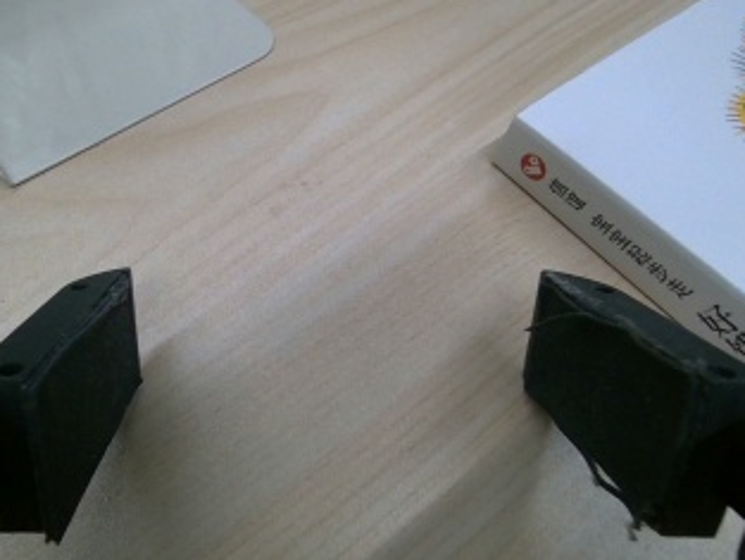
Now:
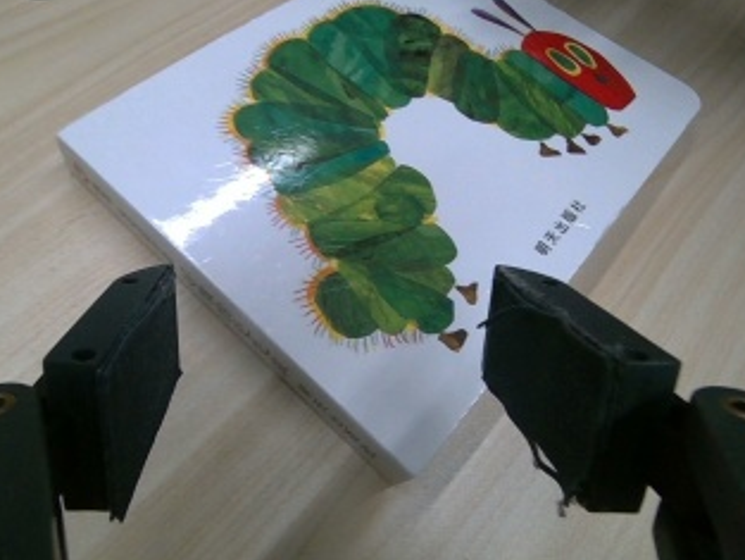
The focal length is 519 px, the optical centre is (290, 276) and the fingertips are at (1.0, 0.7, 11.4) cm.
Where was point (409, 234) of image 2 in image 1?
out of view
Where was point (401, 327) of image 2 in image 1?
out of view
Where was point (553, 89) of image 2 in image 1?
out of view
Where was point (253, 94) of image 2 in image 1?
out of view
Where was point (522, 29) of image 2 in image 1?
out of view
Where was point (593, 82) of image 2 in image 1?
out of view
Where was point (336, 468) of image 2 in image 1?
out of view
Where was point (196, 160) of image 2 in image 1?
[717, 164]
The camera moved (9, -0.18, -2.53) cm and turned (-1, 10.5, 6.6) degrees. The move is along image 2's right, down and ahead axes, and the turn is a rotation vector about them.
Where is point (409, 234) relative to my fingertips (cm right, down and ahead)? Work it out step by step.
Same point in image 1: out of view, so can't triangulate
Depth ≈ 14.5 cm
Right of the camera = (x − centre x) × depth / focal length = (409 − 290) × 14.5 / 519 = 3.3 cm
Down from the camera = (y − centre y) × depth / focal length = (234 − 276) × 14.5 / 519 = -1.2 cm
Offset = (right, down, depth) − fingertips = (3.3, -1.2, 14.5) − (1.0, 0.7, 11.4) = (2.3, -1.9, 3.1) cm
Would closing now pinch that exact spot? no
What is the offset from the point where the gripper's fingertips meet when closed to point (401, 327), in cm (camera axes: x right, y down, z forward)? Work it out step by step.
Same point in image 1: out of view, so can't triangulate
Depth ≈ 13.3 cm
Right of the camera = (x − centre x) × depth / focal length = (401 − 290) × 13.3 / 519 = 2.8 cm
Down from the camera = (y − centre y) × depth / focal length = (327 − 276) × 13.3 / 519 = 1.3 cm
Offset = (right, down, depth) − fingertips = (2.8, 1.3, 13.3) − (1.0, 0.7, 11.4) = (1.8, 0.6, 1.9) cm
Would closing now pinch that exact spot? no
